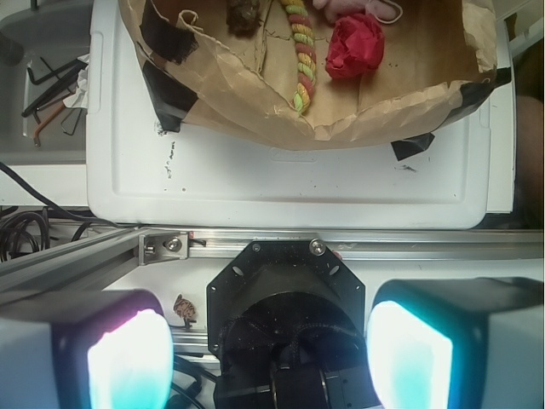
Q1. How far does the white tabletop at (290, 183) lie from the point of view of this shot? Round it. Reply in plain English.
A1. About 11 in from the camera.

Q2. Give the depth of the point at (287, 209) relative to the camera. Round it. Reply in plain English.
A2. That's 11 in.

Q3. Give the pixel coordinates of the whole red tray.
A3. I'd need a view that shows the whole red tray, and this one doesn't.

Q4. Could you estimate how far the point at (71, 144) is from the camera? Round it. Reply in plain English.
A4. Its depth is about 14 in.

